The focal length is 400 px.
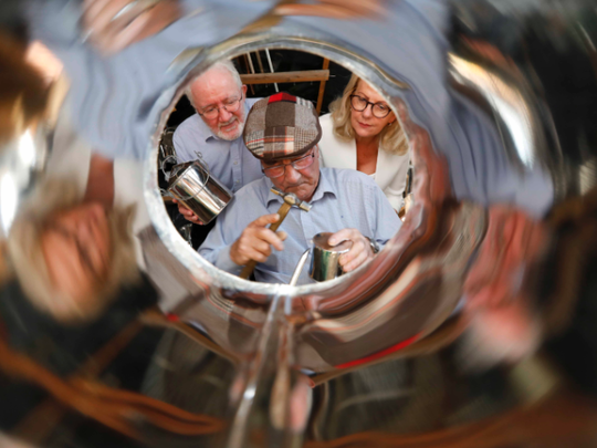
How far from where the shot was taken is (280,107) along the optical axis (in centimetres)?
98

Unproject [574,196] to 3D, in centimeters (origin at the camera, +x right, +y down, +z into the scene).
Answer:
(25, -3, 37)

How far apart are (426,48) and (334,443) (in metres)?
0.41

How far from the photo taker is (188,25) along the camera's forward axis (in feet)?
1.58

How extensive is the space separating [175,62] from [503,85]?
1.26 feet

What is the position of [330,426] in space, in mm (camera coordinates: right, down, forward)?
(25, 159, 316)

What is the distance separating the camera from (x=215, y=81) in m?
1.06

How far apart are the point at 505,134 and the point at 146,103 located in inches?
16.8

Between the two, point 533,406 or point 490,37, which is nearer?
point 533,406

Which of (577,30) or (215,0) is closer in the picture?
(577,30)

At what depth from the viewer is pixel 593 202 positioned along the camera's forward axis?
0.35 metres

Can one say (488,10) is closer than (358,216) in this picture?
Yes

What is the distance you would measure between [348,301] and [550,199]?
29cm

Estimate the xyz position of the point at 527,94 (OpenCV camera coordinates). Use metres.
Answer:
(0.22, -0.13, 0.39)

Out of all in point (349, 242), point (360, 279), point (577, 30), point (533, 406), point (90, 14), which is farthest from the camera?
point (349, 242)

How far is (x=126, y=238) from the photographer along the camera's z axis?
20.5 inches

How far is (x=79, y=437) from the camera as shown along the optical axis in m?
0.28

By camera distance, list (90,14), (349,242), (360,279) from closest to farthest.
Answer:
(90,14) < (360,279) < (349,242)

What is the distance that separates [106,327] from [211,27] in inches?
14.7

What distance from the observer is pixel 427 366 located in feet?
1.23

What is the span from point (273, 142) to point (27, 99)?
25.1 inches

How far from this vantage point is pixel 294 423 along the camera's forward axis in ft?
1.04

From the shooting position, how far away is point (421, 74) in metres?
0.48
